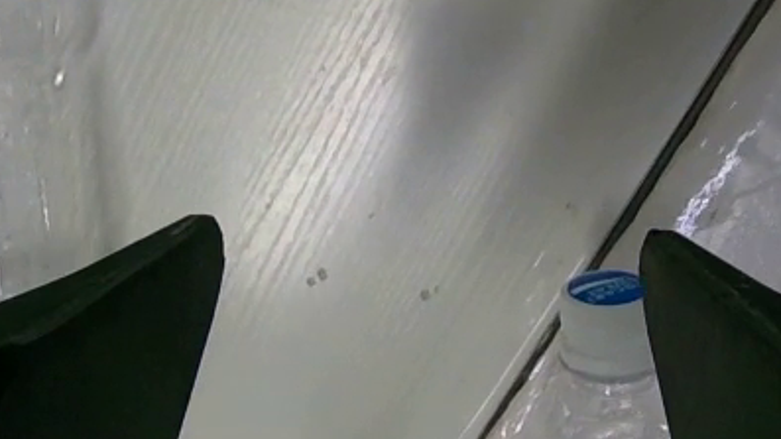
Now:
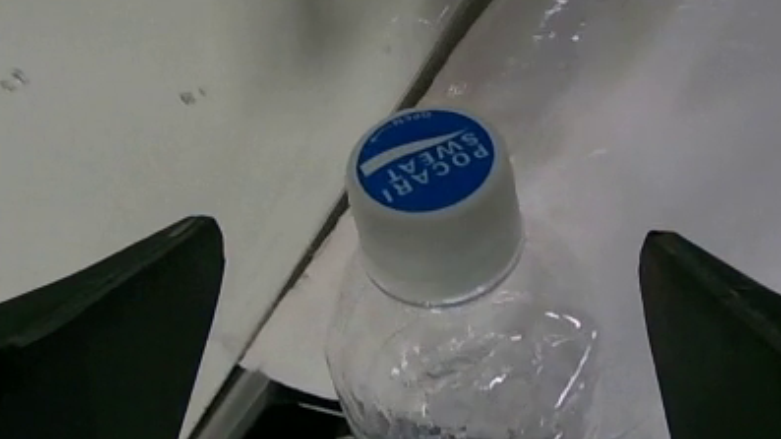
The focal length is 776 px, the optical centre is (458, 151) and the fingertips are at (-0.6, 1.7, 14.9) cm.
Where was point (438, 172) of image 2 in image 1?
[617, 291]
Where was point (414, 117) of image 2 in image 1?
[596, 271]
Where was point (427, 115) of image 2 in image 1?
[605, 272]
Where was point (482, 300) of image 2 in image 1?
[639, 382]
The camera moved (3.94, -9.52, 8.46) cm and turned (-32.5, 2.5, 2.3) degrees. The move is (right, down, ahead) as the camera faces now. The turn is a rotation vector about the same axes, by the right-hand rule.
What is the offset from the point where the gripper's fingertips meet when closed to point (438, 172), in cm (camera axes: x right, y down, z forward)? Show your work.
Match in image 1: (617, 291)
Lens distortion: small
With the camera's turn undone = (617, 291) rotated by (32.5, -2.5, -2.3) degrees = (587, -173)
Disparity in y = -173 − 172 = -345 px
Pixels from centre = -173 − 151 = -324 px
Depth = (focal length × move down − pixels from centre × move ahead) / disparity = (776 × (-9.52) − (-324) × 8.46) / (-345) = (-7387.52 − (-2741.04)) / (-345) = -4646.48 / (-345) = 13.5 cm
Right of the camera = (x − centre x) × depth / focal length = (438 − 458) × 13.5 / 776 = -0.3 cm
Down from the camera = (y − centre y) × depth / focal length = (172 − 151) × 13.5 / 776 = 0.4 cm
From the fingertips = (right, down, depth) − fingertips = (-0.3, 0.4, 13.5) − (-0.6, 1.7, 14.9) = (0.3, -1.3, -1.4) cm
Between the fingers? no
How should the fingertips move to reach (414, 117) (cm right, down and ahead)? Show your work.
Match in image 1: (596, 271)
Lens distortion: small
With the camera's turn undone = (596, 271) rotated by (32.5, -2.5, -2.3) degrees = (566, -195)
Disparity in y = -195 − 117 = -312 px
Pixels from centre = -195 − 151 = -346 px
Depth = (focal length × move down − pixels from centre × move ahead) / disparity = (776 × (-9.52) − (-346) × 8.46) / (-312) = (-7387.52 − (-2927.16)) / (-312) = -4460.36 / (-312) = 14.3 cm
Right of the camera = (x − centre x) × depth / focal length = (414 − 458) × 14.3 / 776 = -0.8 cm
Down from the camera = (y − centre y) × depth / focal length = (117 − 151) × 14.3 / 776 = -0.6 cm
From the fingertips = (right, down, depth) − fingertips = (-0.8, -0.6, 14.3) − (-0.6, 1.7, 14.9) = (-0.2, -2.3, -0.6) cm
Between the fingers? no
